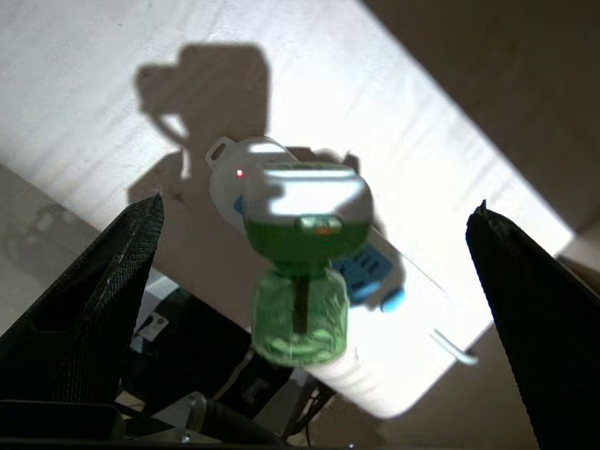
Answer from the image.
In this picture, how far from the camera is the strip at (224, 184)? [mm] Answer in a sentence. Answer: Seen from the camera, the strip at (224, 184) lies at a depth of 248 mm.
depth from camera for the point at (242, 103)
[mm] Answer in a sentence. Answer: From where the picture was taken, the point at (242, 103) is about 237 mm away.
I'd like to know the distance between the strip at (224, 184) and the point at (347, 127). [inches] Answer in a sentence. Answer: distance from the strip at (224, 184) to the point at (347, 127) is roughly 3 in
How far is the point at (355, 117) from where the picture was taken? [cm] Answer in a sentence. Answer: Seen from the camera, the point at (355, 117) lies at a depth of 25 cm.
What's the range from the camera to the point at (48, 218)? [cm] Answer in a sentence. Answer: The estimated depth of the point at (48, 218) from the camera is 94 cm.
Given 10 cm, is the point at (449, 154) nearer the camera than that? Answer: No
